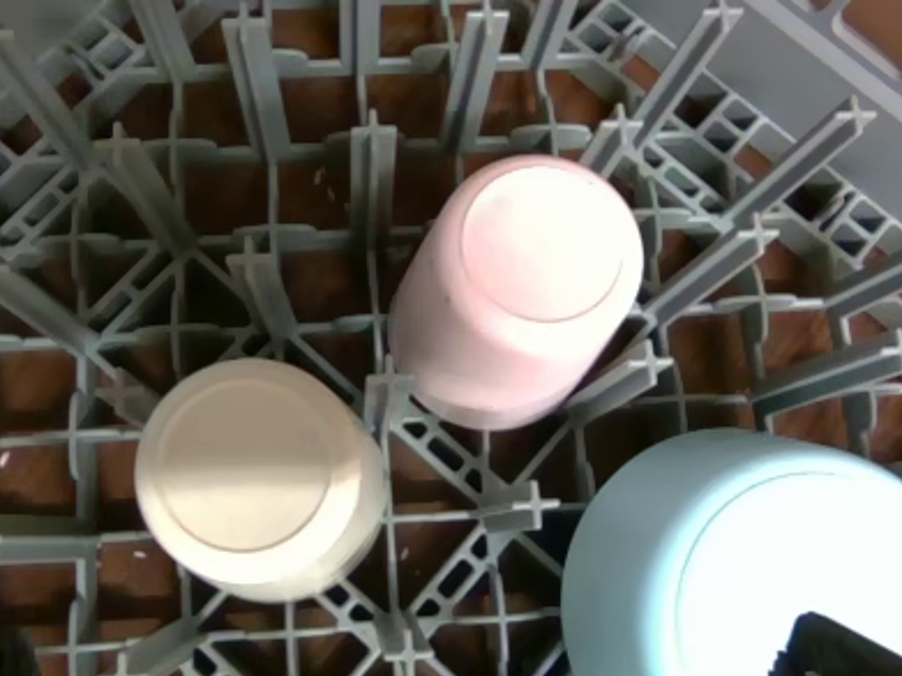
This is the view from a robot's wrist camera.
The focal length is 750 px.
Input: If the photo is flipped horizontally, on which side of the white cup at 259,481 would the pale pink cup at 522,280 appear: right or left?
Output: left
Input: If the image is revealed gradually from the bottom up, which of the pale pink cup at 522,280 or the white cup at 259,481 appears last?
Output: the pale pink cup
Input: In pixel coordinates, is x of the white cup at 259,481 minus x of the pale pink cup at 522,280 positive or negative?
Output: negative
